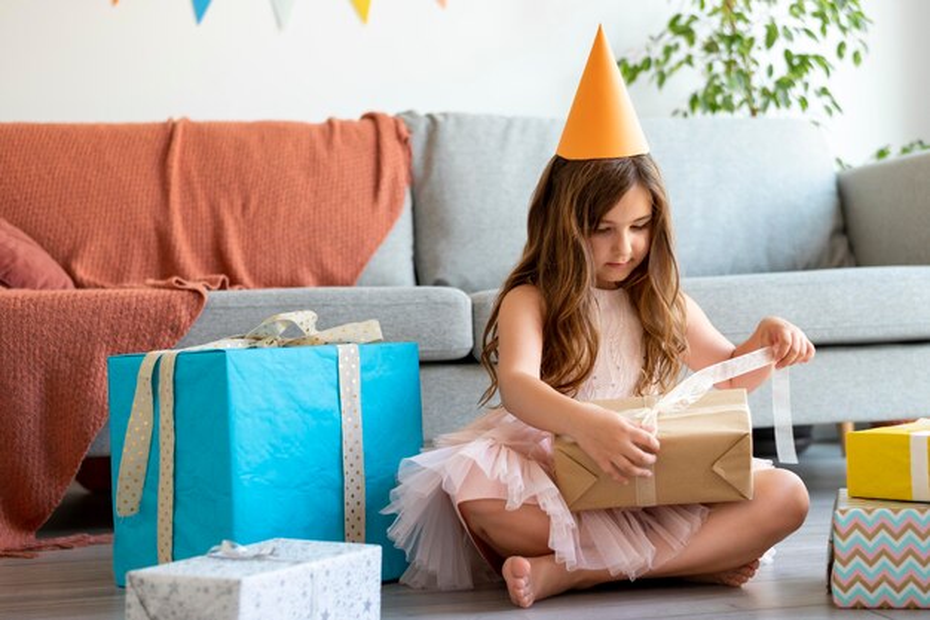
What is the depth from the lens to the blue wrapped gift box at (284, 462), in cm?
146.7
